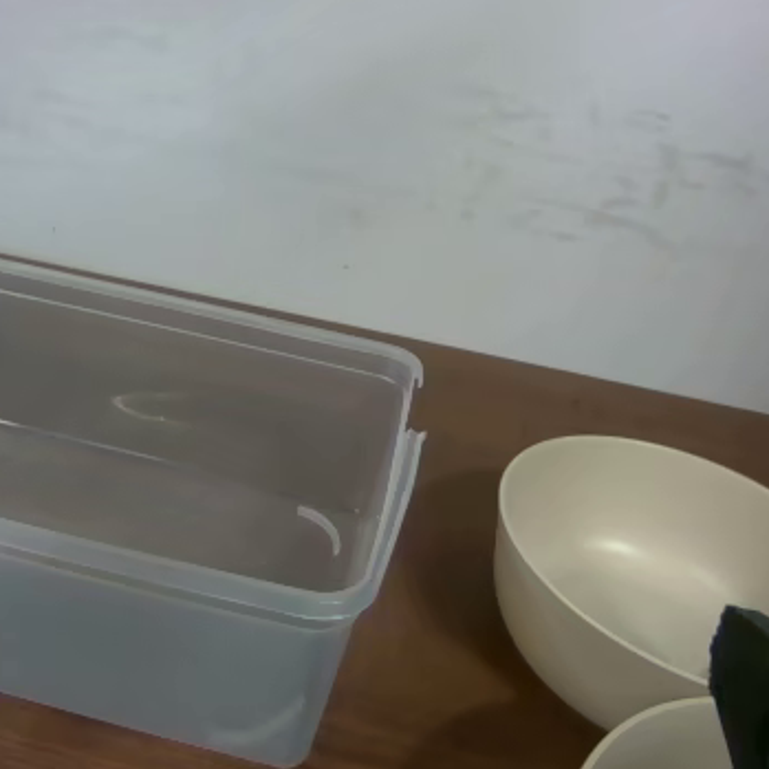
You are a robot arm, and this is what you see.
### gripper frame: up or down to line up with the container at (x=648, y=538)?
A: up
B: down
B

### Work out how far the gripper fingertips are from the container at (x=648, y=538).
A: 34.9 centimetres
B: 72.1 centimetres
A

